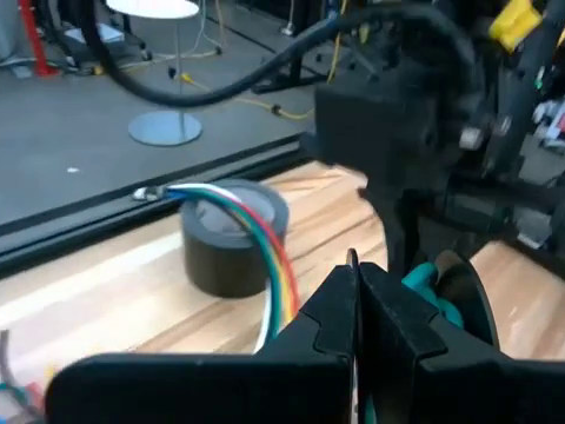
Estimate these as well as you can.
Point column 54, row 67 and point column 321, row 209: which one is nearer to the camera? point column 321, row 209
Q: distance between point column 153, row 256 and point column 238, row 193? roughly 116 mm
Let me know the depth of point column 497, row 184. roughly 165 mm
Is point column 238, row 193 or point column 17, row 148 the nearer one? point column 238, row 193
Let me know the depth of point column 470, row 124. roughly 129 mm
